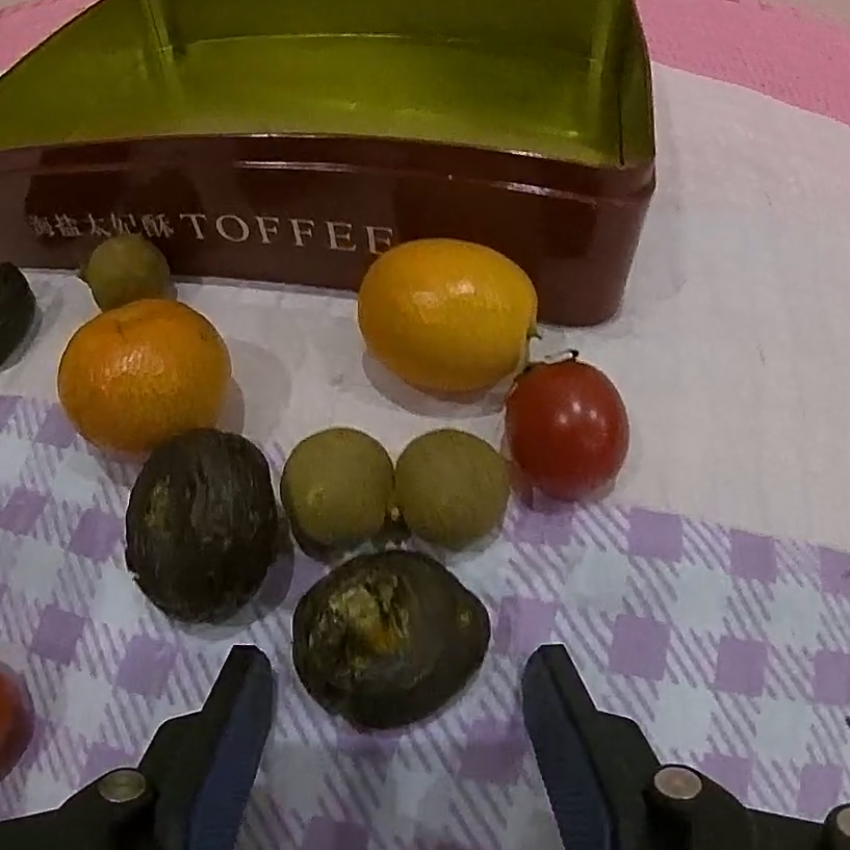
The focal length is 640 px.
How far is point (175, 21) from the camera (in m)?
0.25
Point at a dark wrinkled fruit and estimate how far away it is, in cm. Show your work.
Pixel: (390, 638)
Edge pixels: (321, 703), (451, 573)
Size in the image = √((451 - 321)² + (703 - 573)²) = 184 px
Real size ≈ 3.4 cm
Distance from the camera = focal length · real size / size in the image = 640 · 3.4 / 184 = 11.8 cm
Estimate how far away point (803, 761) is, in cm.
11.1
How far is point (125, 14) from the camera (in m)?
0.23
